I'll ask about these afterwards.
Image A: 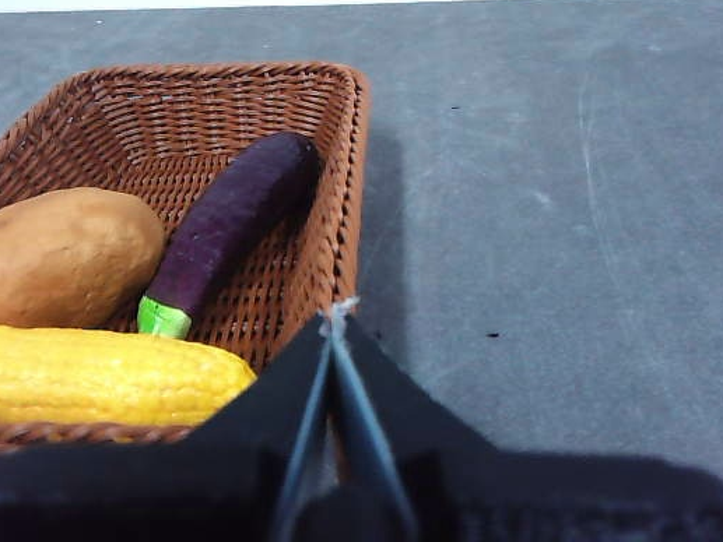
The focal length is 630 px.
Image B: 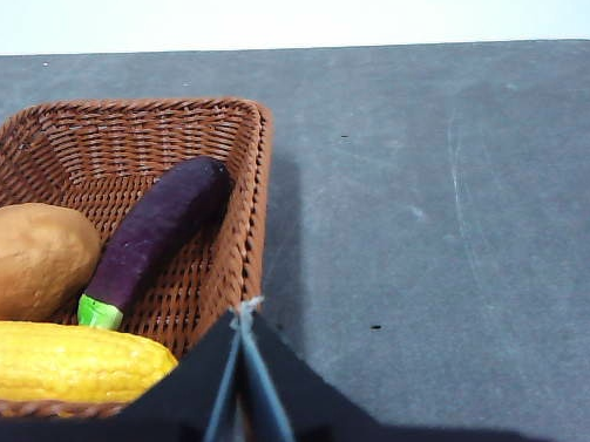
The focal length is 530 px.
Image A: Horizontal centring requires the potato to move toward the right.
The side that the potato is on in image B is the left.
